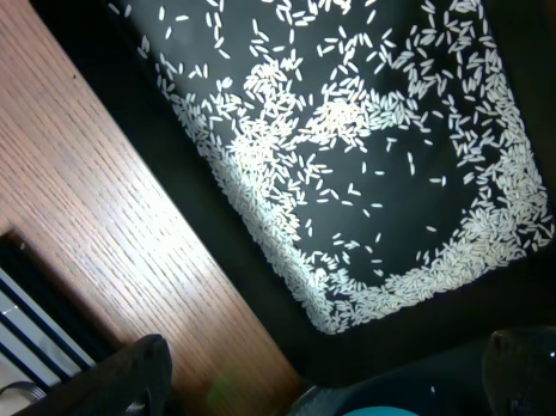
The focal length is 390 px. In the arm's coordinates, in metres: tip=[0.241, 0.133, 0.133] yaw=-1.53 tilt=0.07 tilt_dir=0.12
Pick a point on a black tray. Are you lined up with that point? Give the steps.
Black tray: pixel (549, 280)
Spot straight below the gripper: (329, 184)
Offset right in the picture ~ 0.129 m
Offset up in the picture ~ -0.051 m
Picture right, in the arm's axes = (cos(yaw), sin(yaw)) = (cos(-1.53), sin(-1.53)) = (0.041, -0.999)
Picture up, in the arm's axes = (-sin(yaw), cos(yaw)) = (0.999, 0.041)
Move = offset right * picture right + offset up * picture up = 0.129 * (0.041, -0.999) + (-0.051) * (0.999, 0.041) = (-0.046, -0.131) m
Target = tip + move = (0.241, 0.133) + (-0.046, -0.131) = (0.195, 0.002) m
Length of the move = sqrt((-0.046)**2 + (-0.131)**2) = 0.139 m
Lined up (within 0.02 m)? 0.139 >= 0.02, so no
